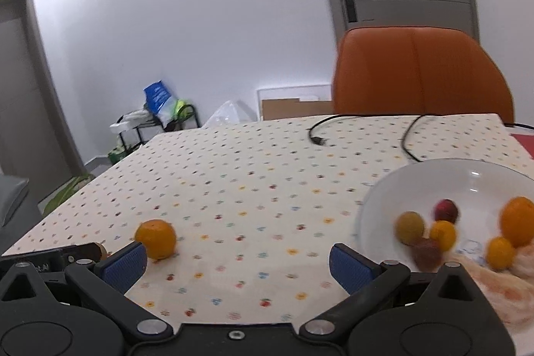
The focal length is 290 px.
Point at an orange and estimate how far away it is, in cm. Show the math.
Pixel: (156, 234)
Edge pixels: (144, 222), (171, 255)
Size in the image = sqrt((171 - 144)^2 + (255 - 222)^2) = 43 px
Actual size ≈ 3.9 cm
Depth = focal length * actual size / size in the image = 290 * 3.9 / 43 = 26.3 cm
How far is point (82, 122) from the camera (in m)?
2.517
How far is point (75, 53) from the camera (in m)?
2.134
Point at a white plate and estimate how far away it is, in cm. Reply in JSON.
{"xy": [480, 188], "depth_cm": 19.7}
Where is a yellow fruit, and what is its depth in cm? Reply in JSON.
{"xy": [442, 229], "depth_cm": 17.0}
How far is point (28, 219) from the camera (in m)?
1.282
